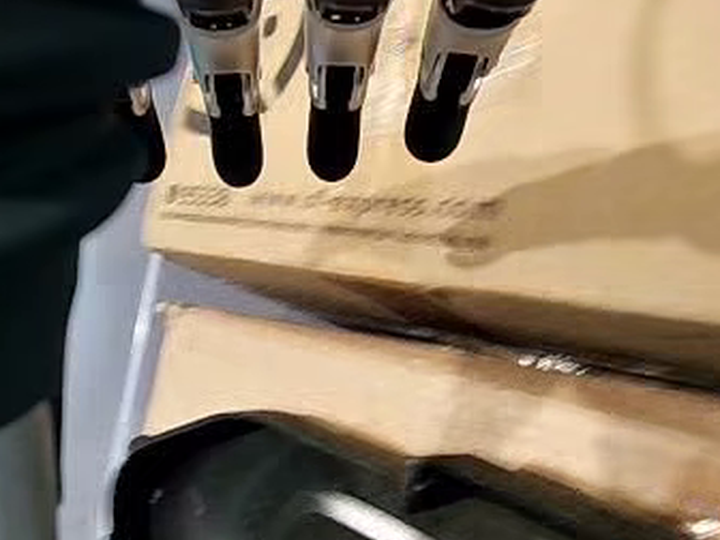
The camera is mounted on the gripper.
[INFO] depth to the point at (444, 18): 0.125 metres
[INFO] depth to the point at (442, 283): 0.197 metres
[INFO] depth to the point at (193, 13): 0.115 metres
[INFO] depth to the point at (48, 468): 0.069 metres
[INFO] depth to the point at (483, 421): 0.228 metres
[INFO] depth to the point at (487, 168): 0.198 metres
